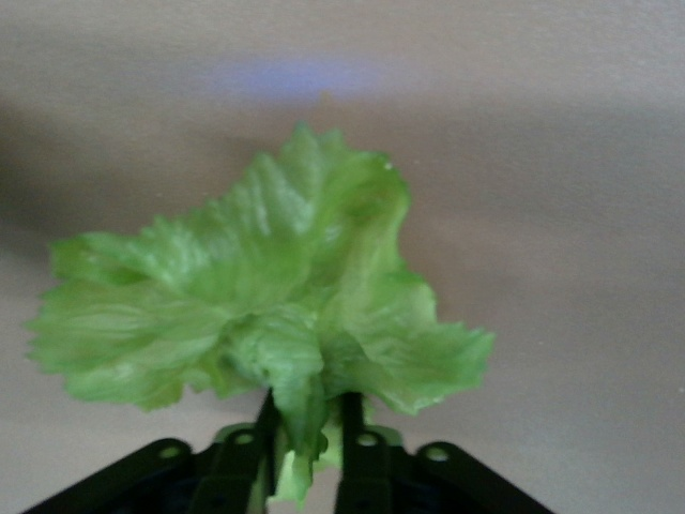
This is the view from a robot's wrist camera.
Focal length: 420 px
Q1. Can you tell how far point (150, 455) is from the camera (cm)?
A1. The camera sees point (150, 455) at a depth of 10.8 centimeters.

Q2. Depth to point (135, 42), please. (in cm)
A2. Point (135, 42) sits 10.7 centimeters from the camera.

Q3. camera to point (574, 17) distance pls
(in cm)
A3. Point (574, 17) is at a depth of 10.3 centimeters.

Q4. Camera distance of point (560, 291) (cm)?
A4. Along the camera's viewing axis, point (560, 291) is 13.9 centimeters out.

